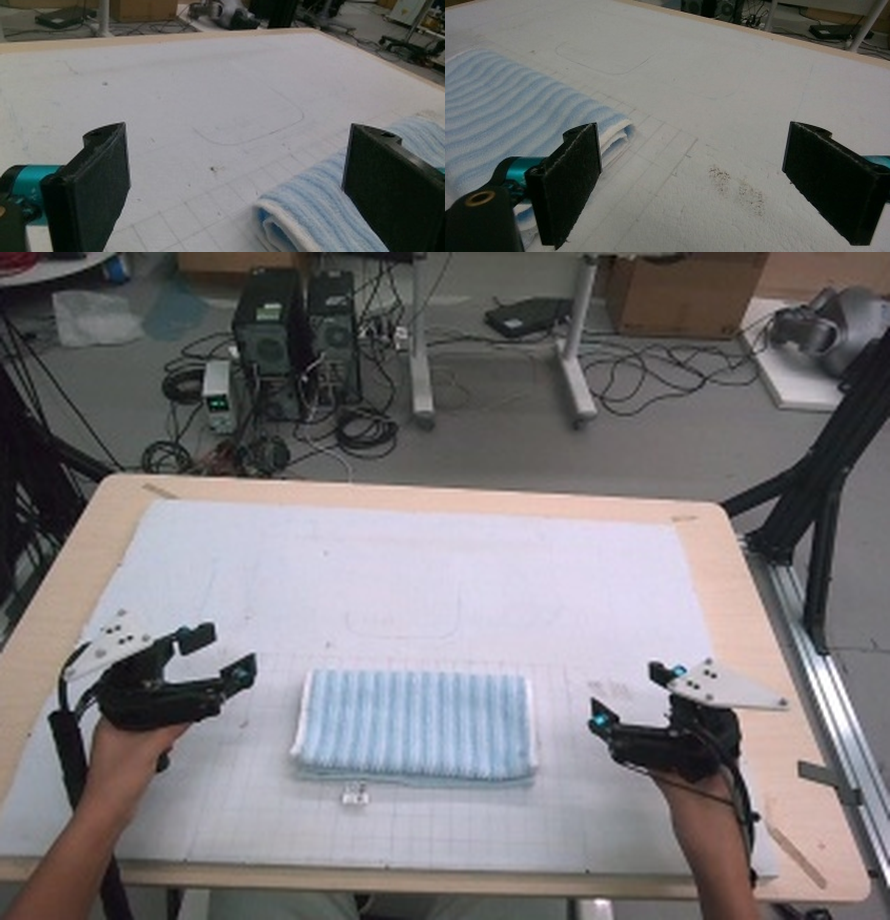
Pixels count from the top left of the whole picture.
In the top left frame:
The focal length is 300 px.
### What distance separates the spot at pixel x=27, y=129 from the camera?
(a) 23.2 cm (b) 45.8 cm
a

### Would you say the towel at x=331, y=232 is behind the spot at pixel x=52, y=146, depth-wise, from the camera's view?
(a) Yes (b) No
b

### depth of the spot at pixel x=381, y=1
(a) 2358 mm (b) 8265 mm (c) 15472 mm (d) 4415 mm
d

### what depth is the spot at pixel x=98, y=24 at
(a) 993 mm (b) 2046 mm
b

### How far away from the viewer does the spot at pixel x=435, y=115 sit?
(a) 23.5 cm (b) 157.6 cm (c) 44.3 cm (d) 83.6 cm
c

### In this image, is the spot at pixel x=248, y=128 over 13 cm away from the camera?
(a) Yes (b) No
a

